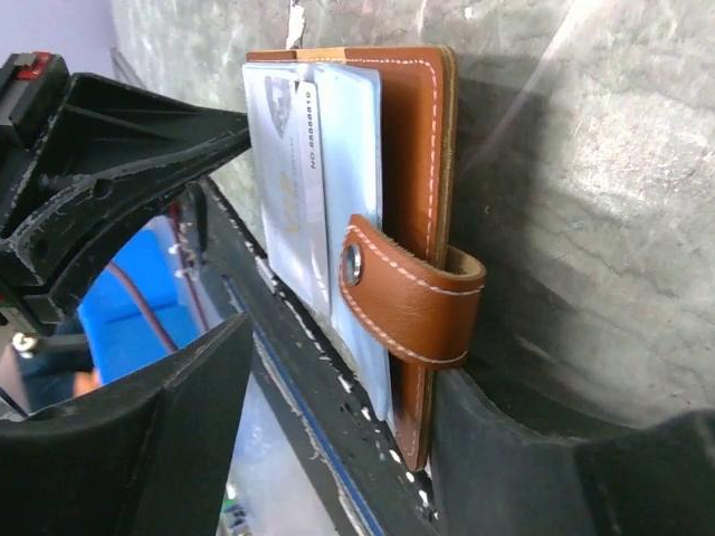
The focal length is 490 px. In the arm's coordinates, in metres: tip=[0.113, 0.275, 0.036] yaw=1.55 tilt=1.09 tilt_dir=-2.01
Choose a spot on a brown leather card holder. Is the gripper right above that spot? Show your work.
Brown leather card holder: at (410, 279)
Spot straight below the gripper: (402, 303)
Gap right in the image ≈ 0.045 m
Gap up in the image ≈ 0.041 m
Image right, in the arm's axes = (cos(yaw), sin(yaw)) = (cos(1.55), sin(1.55)) = (0.021, 1.000)
Image up, in the arm's axes = (-sin(yaw), cos(yaw)) = (-1.000, 0.021)
Move = gap right * image right + gap up * image up = 0.045 * (0.021, 1.000) + 0.041 * (-1.000, 0.021) = (-0.040, 0.046) m
Target = tip + move = (0.113, 0.275) + (-0.040, 0.046) = (0.073, 0.321) m
Distance to move = sqrt((-0.040)^2 + 0.046^2) = 0.061 m
Lined up (within 0.02 m)? 0.061 >= 0.02, so no
